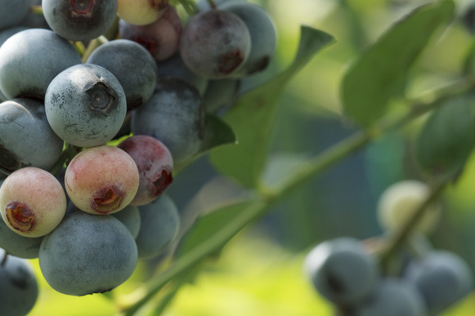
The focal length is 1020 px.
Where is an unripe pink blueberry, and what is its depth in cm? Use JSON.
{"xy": [101, 180], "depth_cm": 17.3}
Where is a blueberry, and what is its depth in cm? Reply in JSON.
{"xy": [87, 255], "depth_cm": 17.6}
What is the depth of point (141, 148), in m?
0.185
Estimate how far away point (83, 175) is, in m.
0.175
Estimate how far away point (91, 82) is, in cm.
17.3
